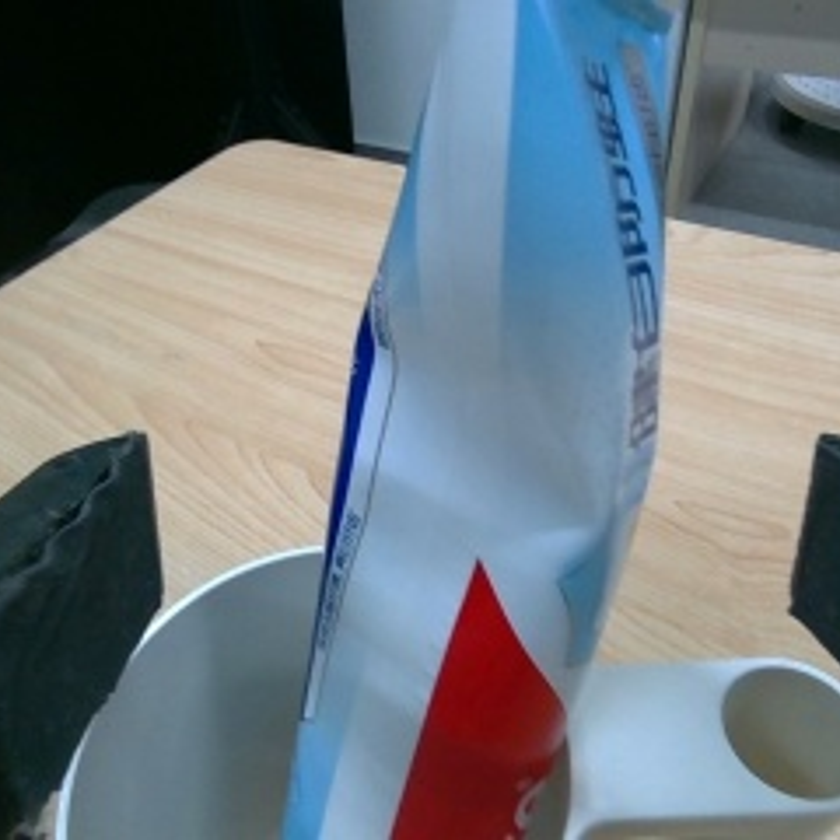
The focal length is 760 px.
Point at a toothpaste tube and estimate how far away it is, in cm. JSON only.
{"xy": [502, 400], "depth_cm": 8.3}
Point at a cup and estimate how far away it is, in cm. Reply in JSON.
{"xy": [726, 747], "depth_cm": 10.5}
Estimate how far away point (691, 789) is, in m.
0.101
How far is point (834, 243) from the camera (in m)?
1.429
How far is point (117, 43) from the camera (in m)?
1.415
